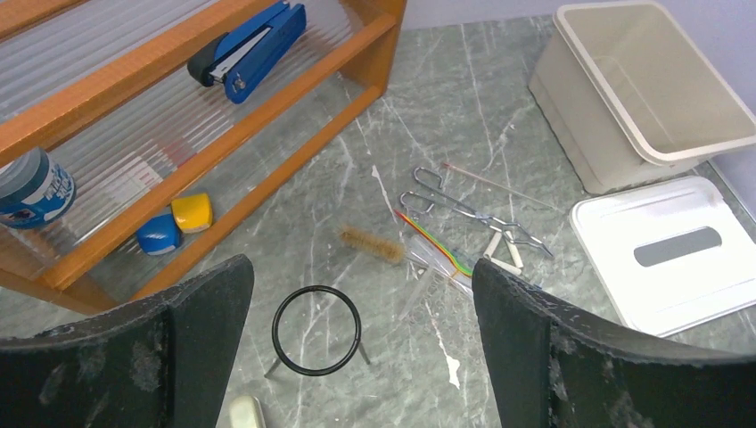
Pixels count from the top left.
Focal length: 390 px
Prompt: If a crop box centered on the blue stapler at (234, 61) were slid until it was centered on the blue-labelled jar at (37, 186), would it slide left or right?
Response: left

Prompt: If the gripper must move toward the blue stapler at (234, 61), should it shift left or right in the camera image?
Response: left

